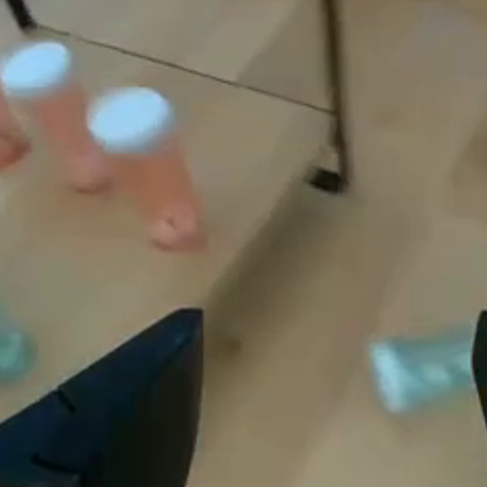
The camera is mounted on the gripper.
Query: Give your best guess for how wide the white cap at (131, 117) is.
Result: 2.8 cm wide.
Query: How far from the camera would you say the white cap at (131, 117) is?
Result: The camera is 22.0 cm from the white cap at (131, 117).
